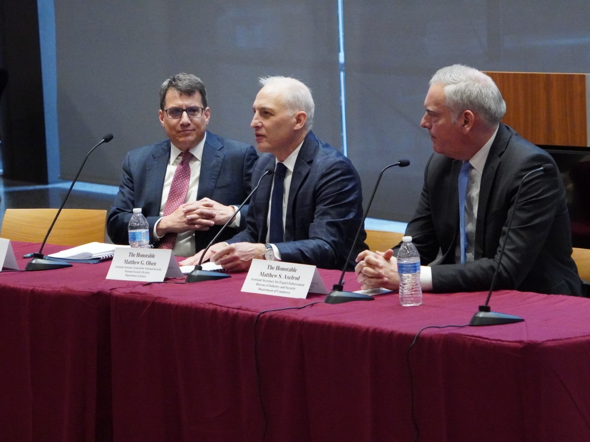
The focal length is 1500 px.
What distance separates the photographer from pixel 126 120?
15.3 meters

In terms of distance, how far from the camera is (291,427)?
3993 mm

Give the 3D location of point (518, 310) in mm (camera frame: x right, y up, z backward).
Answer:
(581, -234, -3907)

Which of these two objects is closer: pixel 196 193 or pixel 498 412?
pixel 498 412

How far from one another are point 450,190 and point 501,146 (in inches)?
14.3

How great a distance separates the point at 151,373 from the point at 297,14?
7963 millimetres

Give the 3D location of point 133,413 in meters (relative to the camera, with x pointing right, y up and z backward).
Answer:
(-0.48, -0.58, -4.51)

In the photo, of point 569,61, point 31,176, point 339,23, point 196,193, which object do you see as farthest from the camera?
point 31,176

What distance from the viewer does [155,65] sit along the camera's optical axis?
1448cm

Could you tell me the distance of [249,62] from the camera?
1297 centimetres

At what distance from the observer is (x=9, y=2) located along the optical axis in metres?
16.2

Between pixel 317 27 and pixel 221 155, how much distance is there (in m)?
5.19

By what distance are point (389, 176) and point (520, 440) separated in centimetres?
823

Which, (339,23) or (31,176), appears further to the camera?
(31,176)

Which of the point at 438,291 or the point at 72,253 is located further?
the point at 72,253

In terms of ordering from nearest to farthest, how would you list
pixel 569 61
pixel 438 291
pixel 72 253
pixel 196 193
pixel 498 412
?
pixel 498 412 < pixel 438 291 < pixel 72 253 < pixel 196 193 < pixel 569 61

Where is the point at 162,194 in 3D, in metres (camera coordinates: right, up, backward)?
(-0.61, 0.12, -6.90)

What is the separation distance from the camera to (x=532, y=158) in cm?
469

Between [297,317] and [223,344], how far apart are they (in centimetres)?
31

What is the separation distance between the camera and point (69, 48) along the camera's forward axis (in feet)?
52.8

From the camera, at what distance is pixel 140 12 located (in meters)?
14.5

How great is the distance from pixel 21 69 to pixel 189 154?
33.0ft

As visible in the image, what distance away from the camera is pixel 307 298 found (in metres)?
4.37
